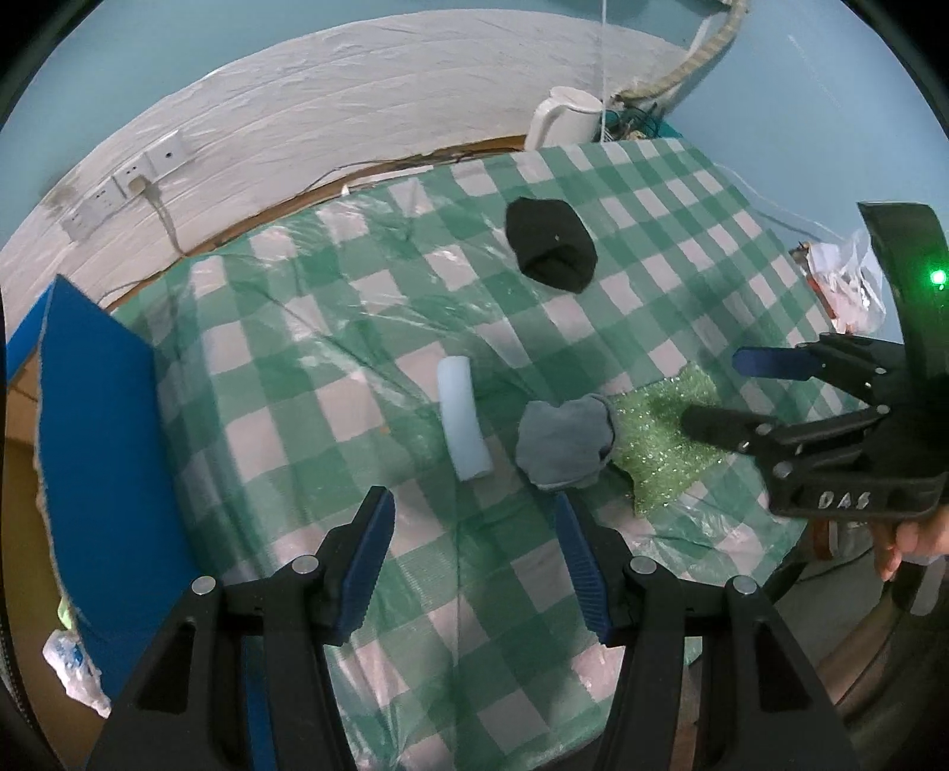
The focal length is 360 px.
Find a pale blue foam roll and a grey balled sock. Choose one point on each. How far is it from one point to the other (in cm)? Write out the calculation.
Pale blue foam roll: pixel (463, 426), depth ≈ 20.0 cm
Grey balled sock: pixel (564, 445), depth ≈ 17.6 cm
Offset across the image ≈ 5.1 cm
Depth offset = 20.0 - 17.6 = 2.4 cm
Straight-line distance = √(offset across the image² + depth offset²) = √(5.1² + 2.4²) = 5.6 cm
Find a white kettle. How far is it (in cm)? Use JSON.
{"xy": [564, 116], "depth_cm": 57.0}
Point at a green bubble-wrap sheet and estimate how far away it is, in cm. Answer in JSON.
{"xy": [665, 439], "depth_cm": 21.4}
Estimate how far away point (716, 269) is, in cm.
28.4
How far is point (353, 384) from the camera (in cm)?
20.6
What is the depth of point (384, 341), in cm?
21.8
